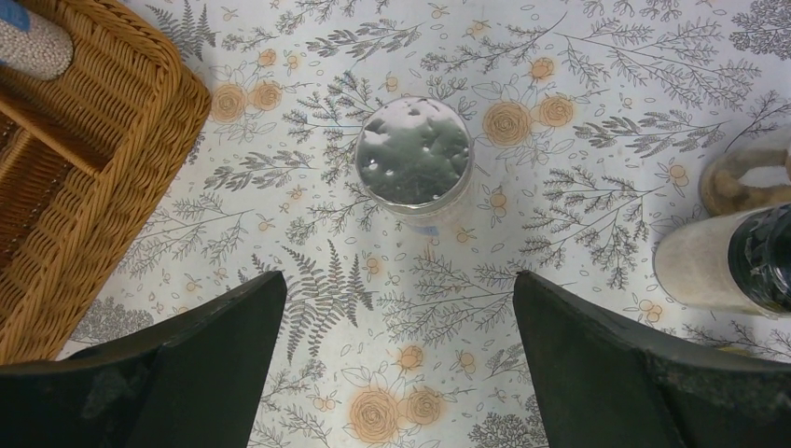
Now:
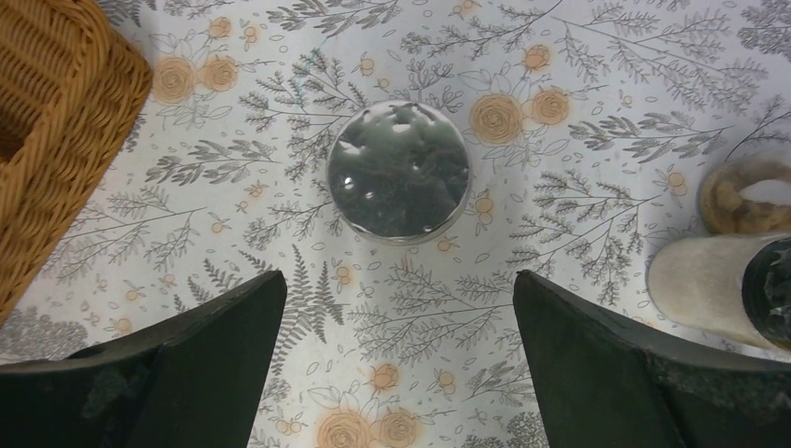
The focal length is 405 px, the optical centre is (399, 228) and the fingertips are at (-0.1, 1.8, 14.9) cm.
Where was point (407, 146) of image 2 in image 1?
[418, 131]
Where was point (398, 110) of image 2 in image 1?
[412, 104]
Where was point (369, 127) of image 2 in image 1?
[388, 118]
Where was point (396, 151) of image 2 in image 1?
[410, 136]
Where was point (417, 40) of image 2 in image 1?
[435, 59]
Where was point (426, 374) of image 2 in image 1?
[448, 355]
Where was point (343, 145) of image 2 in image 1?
[368, 133]
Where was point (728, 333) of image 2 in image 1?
[729, 307]
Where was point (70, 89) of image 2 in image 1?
[150, 111]
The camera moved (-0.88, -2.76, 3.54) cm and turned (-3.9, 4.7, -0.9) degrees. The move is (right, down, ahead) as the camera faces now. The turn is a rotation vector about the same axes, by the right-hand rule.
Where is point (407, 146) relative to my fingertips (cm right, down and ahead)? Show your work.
In image 1: (418, 131)
Lens distortion: small
Corrected for the turn = (418, 131) rotated by (3.9, -4.7, 0.9) degrees = (387, 101)
Disparity in y = 101 - 146 = -45 px
Pixels from centre = 101 - 228 = -127 px
Depth = (focal length × move down - pixels from centre × move ahead) / disparity = (405 × (-2.76) - (-127) × 3.54) / (-45) = (-1117.8 - (-449.58)) / (-45) = -668.22 / (-45) = 14.8 cm
Right of the camera = (x - centre x) × depth / focal length = (407 - 399) × 14.8 / 405 = 0.3 cm
Down from the camera = (y - centre y) × depth / focal length = (146 - 228) × 14.8 / 405 = -3.0 cm
Offset = (right, down, depth) - fingertips = (0.3, -3.0, 14.8) - (-0.1, 1.8, 14.9) = (0.4, -4.8, -0.1) cm
Between the fingers? no
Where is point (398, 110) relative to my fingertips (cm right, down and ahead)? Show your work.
In image 1: (412, 104)
Lens distortion: small
Corrected for the turn = (412, 104) rotated by (3.9, -4.7, 0.9) degrees = (381, 73)
Disparity in y = 73 - 110 = -37 px
Pixels from centre = 73 - 228 = -155 px
Depth = (focal length × move down - pixels from centre × move ahead) / disparity = (405 × (-2.76) - (-155) × 3.54) / (-37) = (-1117.8 - (-548.7)) / (-37) = -569.1 / (-37) = 15.4 cm
Right of the camera = (x - centre x) × depth / focal length = (398 - 399) × 15.4 / 405 = 0.0 cm
Down from the camera = (y - centre y) × depth / focal length = (110 - 228) × 15.4 / 405 = -4.5 cm
Offset = (right, down, depth) - fingertips = (0.0, -4.5, 15.4) - (-0.1, 1.8, 14.9) = (0.1, -6.3, 0.5) cm
Between the fingers? no
